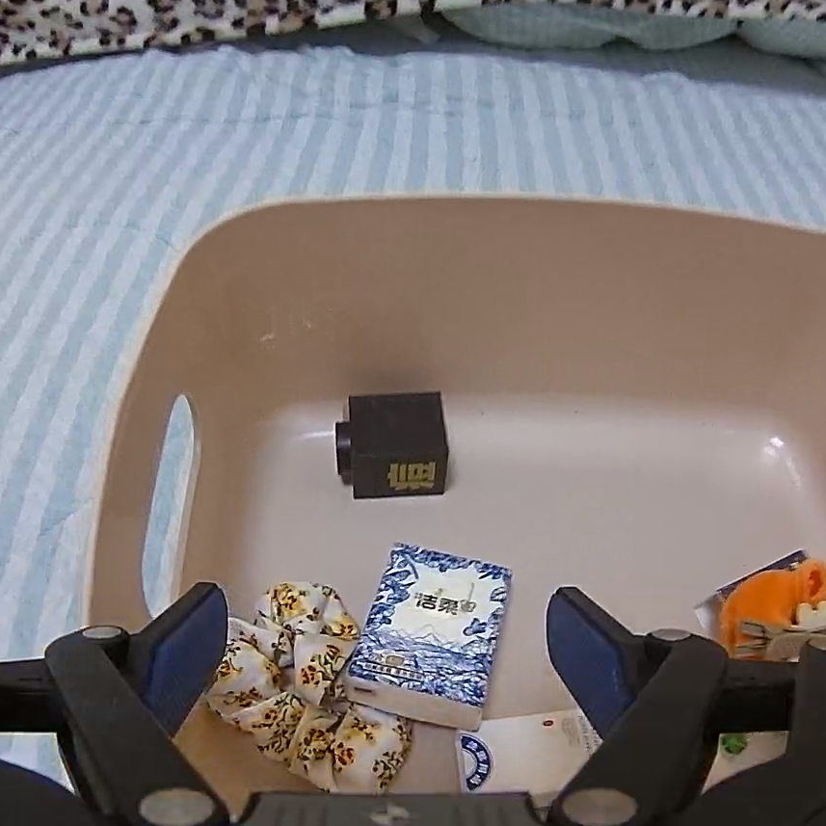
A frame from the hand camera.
[request] Is the dark cube at column 390, row 442 too wide for the robot's fingers, which open to 2.4 cm? Format: JSON
[reply] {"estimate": true}
[request] Keeping the dark cube at column 390, row 442 where it is, which way must the beige bin at column 675, row 394 be moved to reach it, right or left? Format: JSON
[reply] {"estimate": "left"}
